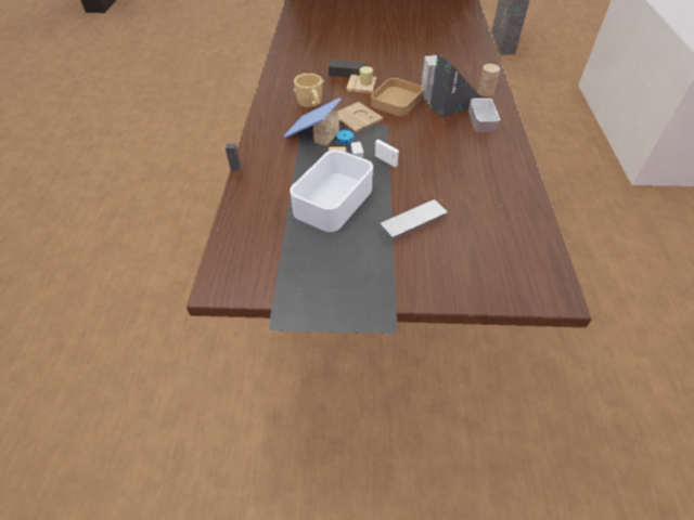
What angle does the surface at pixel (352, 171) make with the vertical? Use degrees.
about 1 degree
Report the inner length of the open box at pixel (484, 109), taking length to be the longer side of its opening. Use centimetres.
about 9 centimetres
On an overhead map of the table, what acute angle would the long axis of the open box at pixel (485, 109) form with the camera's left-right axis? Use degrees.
about 89 degrees
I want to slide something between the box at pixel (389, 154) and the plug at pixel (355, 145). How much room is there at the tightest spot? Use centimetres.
about 3 centimetres
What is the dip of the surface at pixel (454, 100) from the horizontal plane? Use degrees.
about 90 degrees
